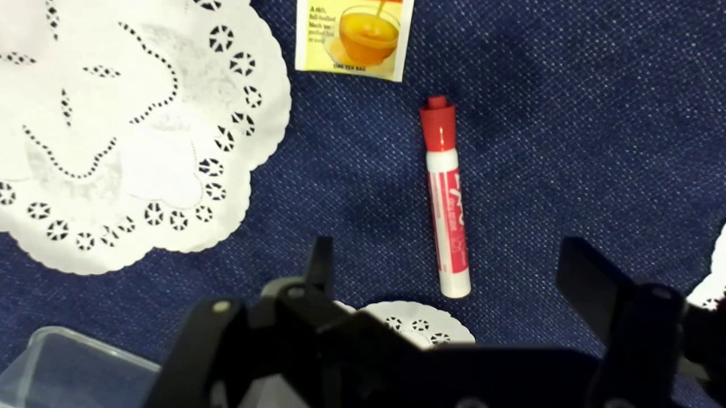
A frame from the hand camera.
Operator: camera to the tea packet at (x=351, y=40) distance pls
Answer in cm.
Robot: It's about 20.9 centimeters away.
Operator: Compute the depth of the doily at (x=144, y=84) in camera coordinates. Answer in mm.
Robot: Roughly 221 millimeters from the viewpoint.
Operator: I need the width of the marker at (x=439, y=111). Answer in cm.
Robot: That'd be about 1.7 centimeters.
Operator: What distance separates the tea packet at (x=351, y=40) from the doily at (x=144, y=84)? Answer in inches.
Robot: Roughly 4.4 inches.
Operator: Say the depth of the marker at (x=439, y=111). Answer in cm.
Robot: The camera is 21.0 centimeters from the marker at (x=439, y=111).
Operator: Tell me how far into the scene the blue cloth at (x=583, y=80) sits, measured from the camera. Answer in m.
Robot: Maybe 0.217 meters.
